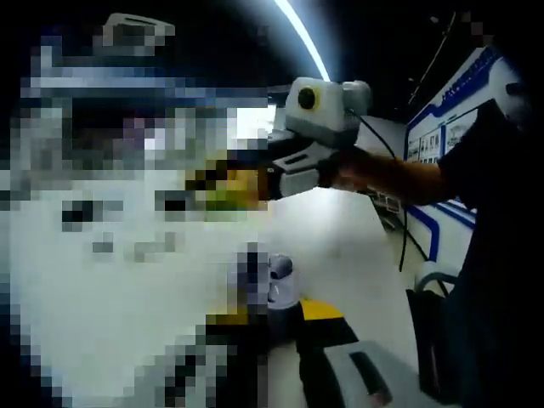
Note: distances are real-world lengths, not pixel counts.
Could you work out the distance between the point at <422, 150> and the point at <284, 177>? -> roughly 3.548 m
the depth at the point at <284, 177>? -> roughly 0.135 m
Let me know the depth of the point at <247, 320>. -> roughly 0.082 m
